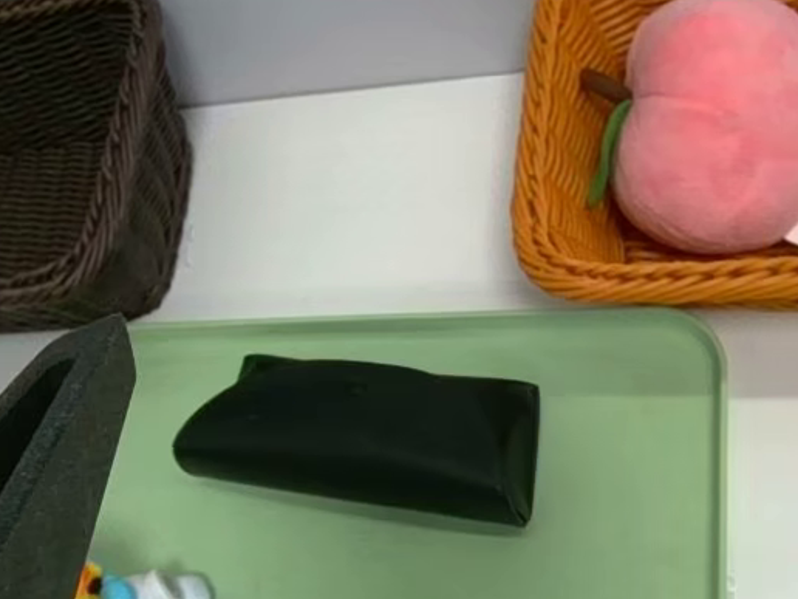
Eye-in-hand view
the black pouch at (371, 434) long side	16.8cm.
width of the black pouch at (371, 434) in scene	6.6cm.
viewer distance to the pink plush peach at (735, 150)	41.7cm.
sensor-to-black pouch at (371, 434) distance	46.4cm.
